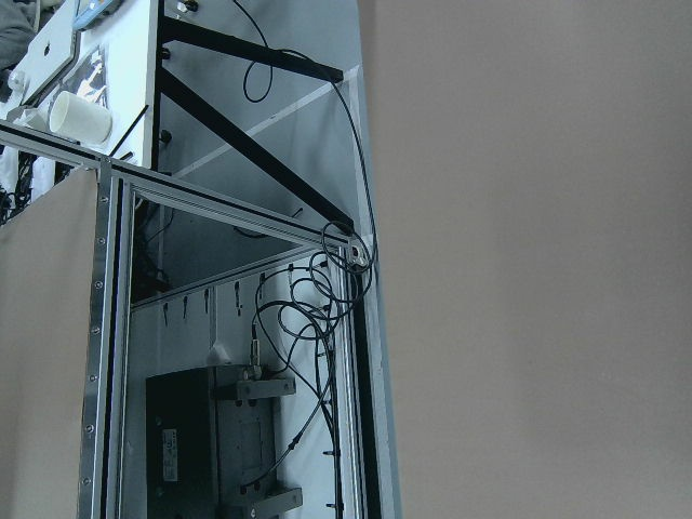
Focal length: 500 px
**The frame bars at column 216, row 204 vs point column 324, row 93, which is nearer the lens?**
frame bars at column 216, row 204

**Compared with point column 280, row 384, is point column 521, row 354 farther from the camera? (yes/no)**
No.

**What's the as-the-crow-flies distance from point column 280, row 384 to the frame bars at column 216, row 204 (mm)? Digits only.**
513

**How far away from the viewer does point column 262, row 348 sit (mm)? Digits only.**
1404

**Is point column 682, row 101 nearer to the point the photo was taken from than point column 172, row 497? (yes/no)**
Yes.

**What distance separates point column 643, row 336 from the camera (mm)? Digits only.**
335

